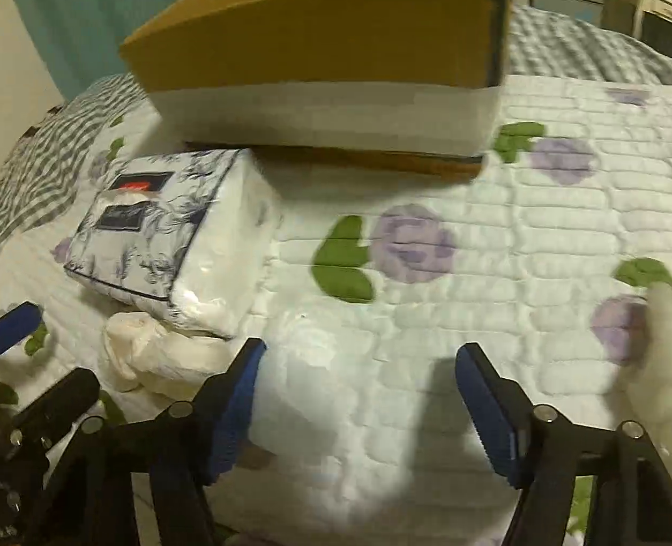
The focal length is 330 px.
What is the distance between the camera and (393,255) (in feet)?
0.500

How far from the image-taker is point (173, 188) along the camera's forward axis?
0.135 m

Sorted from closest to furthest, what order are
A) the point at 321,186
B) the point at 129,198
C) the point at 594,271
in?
the point at 594,271
the point at 129,198
the point at 321,186

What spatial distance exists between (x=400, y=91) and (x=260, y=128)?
80mm

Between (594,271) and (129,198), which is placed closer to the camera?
(594,271)

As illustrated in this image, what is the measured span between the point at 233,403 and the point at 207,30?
0.149 m

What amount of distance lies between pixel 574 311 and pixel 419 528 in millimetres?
109

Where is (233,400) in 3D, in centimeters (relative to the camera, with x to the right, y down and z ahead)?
(-2.9, 3.6, 8.6)

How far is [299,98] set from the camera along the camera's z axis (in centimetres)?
13.8

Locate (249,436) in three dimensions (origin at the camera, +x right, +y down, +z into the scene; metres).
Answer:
(-0.036, 0.066, 0.119)

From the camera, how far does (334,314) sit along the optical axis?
14.6cm

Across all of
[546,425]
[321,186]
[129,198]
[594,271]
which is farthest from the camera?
[321,186]

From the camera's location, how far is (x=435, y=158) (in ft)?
0.500

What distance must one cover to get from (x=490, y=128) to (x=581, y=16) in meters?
1.714

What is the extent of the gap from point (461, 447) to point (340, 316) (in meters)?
0.075

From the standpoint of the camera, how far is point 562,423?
6.3 centimetres

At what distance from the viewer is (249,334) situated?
0.150 m

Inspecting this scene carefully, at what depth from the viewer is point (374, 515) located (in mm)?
96

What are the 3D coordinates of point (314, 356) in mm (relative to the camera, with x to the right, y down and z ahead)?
(-9, 35, 136)

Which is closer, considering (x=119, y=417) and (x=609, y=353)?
(x=609, y=353)

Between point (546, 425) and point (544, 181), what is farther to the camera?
point (544, 181)

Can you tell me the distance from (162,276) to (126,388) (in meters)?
0.071

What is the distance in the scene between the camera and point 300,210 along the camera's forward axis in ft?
0.581
